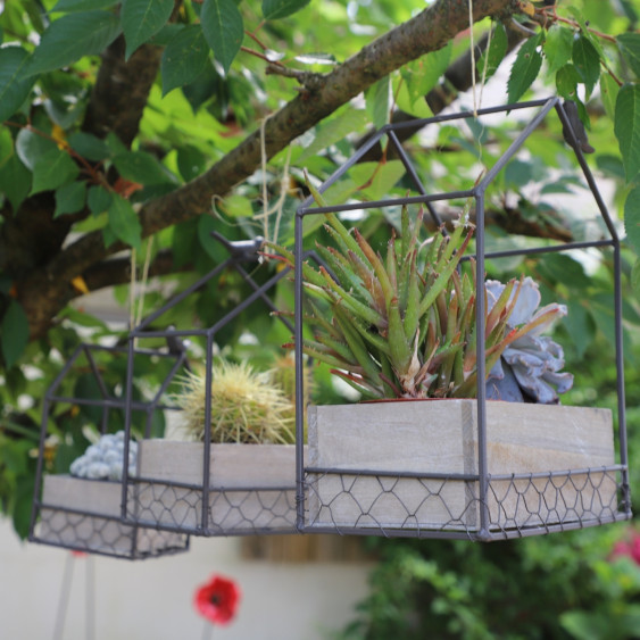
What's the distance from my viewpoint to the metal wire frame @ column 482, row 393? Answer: 24.1 inches.
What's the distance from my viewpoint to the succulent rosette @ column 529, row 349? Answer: 29.3 inches.
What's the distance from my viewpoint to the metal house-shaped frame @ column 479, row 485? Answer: 24.3 inches.
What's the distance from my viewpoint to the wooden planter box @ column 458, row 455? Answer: 24.6 inches.
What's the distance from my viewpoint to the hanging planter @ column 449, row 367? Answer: 26.5 inches.
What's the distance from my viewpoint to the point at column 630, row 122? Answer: 28.4 inches.
